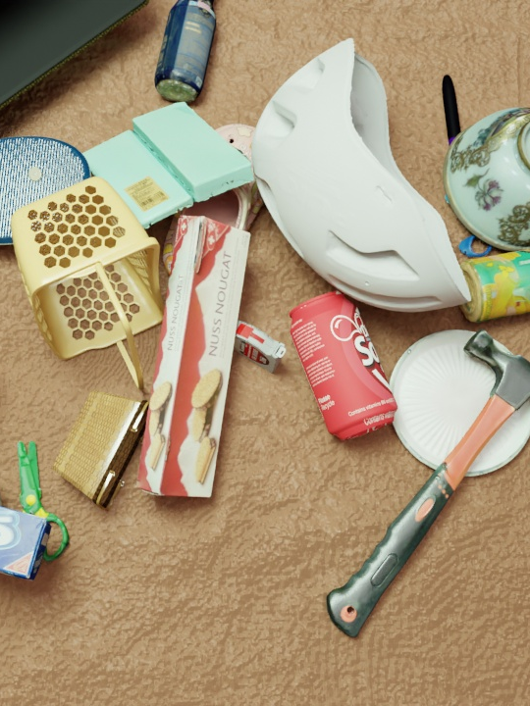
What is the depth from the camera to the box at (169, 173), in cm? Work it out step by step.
Edge pixels: (84, 153), (253, 181)
Real size across the line of sight ≈ 17.9 cm
Size in pixels = √((253 − 84)² + (181 − 153)²) = 171 px
Focal length ≈ 900 px
Depth = focal length × real size ÷ size in pixels = 900 × 17.9 ÷ 171 = 94.2 cm
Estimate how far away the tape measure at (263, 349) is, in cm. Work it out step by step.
Edge pixels: (235, 332), (281, 359)
Real size across the line of sight ≈ 5.5 cm
Size in pixels = √((281 − 235)² + (359 − 332)²) = 53 px
Depth = focal length × real size ÷ size in pixels = 900 × 5.5 ÷ 53 = 93.4 cm
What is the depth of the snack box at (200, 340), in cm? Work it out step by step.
Edge pixels: (214, 219), (171, 496)
Real size across the line of sight ≈ 27.8 cm
Size in pixels = √((214 − 171)² + (496 − 219)²) = 280 px
Depth = focal length × real size ÷ size in pixels = 900 × 27.8 ÷ 280 = 89.4 cm
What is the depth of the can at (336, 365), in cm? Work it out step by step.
Edge pixels: (314, 297), (367, 433)
Real size across the line of sight ≈ 15.0 cm
Size in pixels = √((367 − 314)² + (433 − 297)²) = 146 px
Depth = focal length × real size ÷ size in pixels = 900 × 15.0 ÷ 146 = 92.5 cm
